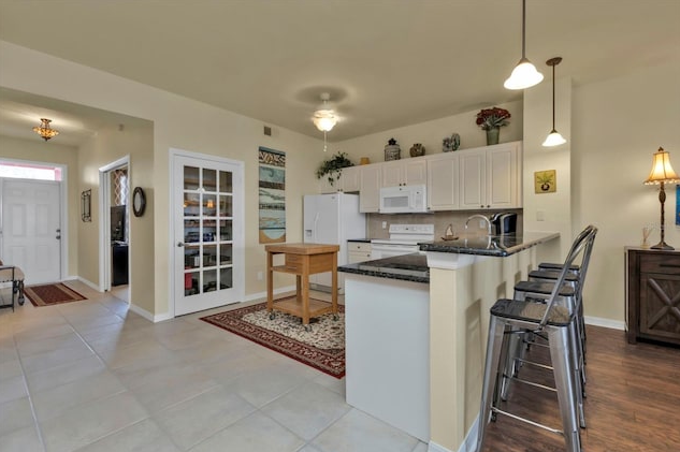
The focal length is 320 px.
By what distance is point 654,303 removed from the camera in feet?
9.32

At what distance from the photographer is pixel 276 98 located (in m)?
3.82

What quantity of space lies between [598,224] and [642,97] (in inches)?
52.5

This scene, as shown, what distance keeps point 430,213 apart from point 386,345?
326 cm

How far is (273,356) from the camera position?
2.68 metres

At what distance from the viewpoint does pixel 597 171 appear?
3.43 metres

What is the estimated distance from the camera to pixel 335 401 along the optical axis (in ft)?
6.60

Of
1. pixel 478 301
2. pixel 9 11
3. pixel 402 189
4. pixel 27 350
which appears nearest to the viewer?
pixel 478 301

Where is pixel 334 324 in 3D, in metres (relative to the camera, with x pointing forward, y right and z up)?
(3.44, -0.06, -1.08)

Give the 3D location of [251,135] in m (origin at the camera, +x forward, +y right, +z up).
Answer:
(4.59, -1.28, 1.31)

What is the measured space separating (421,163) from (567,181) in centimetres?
174

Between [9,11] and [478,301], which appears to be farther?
[9,11]

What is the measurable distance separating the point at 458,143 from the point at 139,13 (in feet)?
12.0

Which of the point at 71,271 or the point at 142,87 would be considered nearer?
the point at 142,87

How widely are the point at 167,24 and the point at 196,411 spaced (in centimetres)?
276

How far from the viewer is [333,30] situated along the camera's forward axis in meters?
2.50

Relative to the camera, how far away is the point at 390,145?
4.93 meters

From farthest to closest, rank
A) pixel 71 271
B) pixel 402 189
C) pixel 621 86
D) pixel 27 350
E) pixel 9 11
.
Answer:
1. pixel 71 271
2. pixel 402 189
3. pixel 621 86
4. pixel 27 350
5. pixel 9 11

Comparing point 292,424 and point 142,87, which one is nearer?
point 292,424

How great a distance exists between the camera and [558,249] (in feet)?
11.2

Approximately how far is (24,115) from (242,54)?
375 centimetres

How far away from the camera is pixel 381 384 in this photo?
1.80m

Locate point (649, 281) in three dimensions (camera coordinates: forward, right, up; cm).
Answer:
(285, 278, -50)
